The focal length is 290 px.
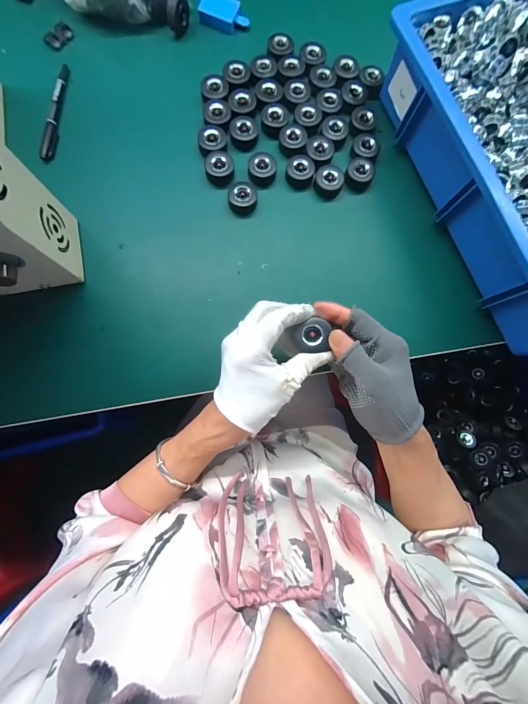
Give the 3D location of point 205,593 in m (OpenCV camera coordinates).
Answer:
(-0.042, 0.171, 0.207)

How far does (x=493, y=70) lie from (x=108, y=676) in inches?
25.69

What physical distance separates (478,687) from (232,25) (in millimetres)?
717

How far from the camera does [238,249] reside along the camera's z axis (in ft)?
1.258

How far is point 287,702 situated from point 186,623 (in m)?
0.072

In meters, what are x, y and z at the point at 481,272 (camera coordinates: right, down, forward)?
(0.269, -0.098, 0.363)

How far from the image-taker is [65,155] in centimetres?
38.7

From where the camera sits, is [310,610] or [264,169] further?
[264,169]

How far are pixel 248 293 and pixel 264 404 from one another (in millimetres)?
165

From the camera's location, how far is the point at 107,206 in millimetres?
385

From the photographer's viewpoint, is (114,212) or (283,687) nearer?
(283,687)

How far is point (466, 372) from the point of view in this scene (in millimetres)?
614

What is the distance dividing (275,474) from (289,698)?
8.06 inches

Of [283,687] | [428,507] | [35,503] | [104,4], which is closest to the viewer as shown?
[283,687]

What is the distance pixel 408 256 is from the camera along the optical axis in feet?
1.296

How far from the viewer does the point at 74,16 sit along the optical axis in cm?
40.1

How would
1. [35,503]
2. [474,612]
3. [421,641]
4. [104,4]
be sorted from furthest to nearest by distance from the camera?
[35,503] > [104,4] > [474,612] > [421,641]

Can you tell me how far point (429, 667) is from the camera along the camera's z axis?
177 millimetres

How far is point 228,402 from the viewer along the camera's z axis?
0.272 m

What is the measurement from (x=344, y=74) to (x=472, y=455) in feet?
2.191

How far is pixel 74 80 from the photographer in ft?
1.298

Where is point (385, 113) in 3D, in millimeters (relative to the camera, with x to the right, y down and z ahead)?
(169, -333, 409)

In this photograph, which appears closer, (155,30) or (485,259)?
(485,259)
